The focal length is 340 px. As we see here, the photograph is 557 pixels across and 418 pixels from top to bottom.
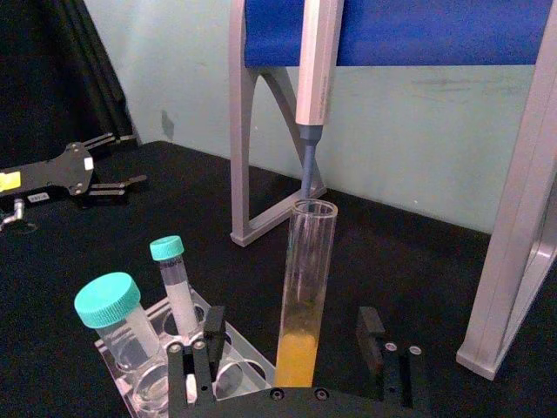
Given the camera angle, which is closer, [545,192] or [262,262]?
[545,192]

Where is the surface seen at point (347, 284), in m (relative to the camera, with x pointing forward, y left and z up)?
(0.346, -0.072, -0.076)

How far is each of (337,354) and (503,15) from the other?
10.13 inches

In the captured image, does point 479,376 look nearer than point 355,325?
Yes

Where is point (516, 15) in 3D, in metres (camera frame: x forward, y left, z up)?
(0.184, -0.130, 0.105)

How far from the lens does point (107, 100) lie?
0.92 m

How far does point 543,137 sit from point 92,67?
3.241 feet

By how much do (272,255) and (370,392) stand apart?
190 millimetres

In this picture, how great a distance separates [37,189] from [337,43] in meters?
0.32

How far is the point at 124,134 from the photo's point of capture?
97.5 cm

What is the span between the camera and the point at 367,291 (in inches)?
13.12

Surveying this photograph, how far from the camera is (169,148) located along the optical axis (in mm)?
826

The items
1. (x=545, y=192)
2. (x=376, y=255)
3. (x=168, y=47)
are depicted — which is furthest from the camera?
(x=168, y=47)

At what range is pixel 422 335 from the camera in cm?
28.1

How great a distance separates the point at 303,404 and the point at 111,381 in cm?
25.5

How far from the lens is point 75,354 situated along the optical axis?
320 mm

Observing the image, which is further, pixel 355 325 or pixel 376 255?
pixel 376 255

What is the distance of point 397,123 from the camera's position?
0.40m

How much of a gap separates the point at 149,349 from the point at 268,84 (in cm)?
30.9

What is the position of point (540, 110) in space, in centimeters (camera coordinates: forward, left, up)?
(18.3, -14.2, 5.3)

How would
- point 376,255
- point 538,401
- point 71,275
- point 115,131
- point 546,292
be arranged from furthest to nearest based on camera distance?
point 115,131
point 71,275
point 376,255
point 546,292
point 538,401

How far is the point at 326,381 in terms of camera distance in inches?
10.35

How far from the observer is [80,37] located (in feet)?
2.78
